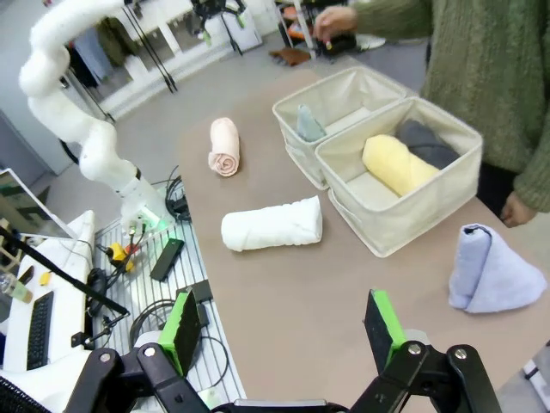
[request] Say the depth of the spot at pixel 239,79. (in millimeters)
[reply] Roughly 3282 millimeters.
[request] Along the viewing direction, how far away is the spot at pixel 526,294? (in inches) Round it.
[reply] Maybe 15 inches.
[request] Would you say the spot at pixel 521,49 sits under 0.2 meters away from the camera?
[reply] no
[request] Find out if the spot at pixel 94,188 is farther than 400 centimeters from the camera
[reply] no
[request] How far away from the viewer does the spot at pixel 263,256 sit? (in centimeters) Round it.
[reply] 67 centimeters from the camera.
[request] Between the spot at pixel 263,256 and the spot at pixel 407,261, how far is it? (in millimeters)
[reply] I'd say 302 millimeters.
